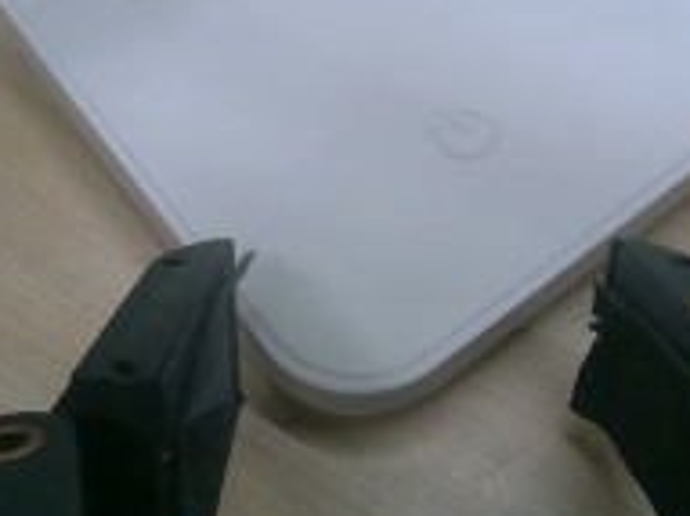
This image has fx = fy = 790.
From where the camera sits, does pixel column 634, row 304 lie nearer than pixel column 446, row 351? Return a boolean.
true

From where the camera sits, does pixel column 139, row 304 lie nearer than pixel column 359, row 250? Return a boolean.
true

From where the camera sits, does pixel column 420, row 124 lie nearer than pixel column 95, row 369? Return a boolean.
false

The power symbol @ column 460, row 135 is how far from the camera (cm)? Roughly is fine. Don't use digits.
twelve centimetres

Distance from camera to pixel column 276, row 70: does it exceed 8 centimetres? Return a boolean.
true

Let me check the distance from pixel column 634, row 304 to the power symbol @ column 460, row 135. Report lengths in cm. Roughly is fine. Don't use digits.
five centimetres

